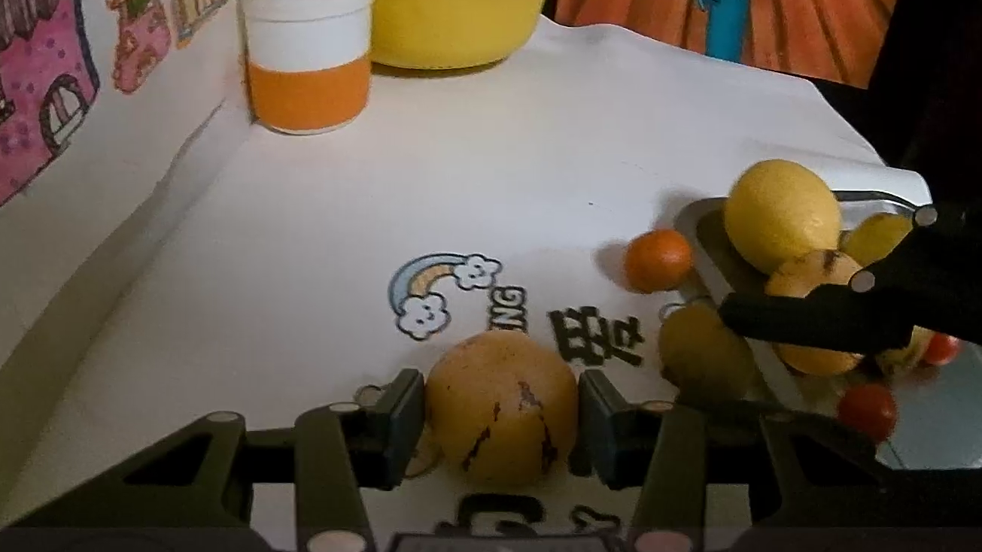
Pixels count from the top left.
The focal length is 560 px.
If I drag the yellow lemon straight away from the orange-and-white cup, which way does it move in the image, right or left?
right

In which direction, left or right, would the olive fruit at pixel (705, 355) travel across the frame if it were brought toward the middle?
left

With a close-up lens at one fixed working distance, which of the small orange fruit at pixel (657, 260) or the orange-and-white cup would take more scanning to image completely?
the orange-and-white cup

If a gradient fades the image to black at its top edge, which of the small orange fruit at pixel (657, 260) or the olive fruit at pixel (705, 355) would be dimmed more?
the small orange fruit

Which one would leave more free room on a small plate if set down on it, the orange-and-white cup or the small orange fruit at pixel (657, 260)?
the small orange fruit

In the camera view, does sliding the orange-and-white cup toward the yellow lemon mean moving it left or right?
right

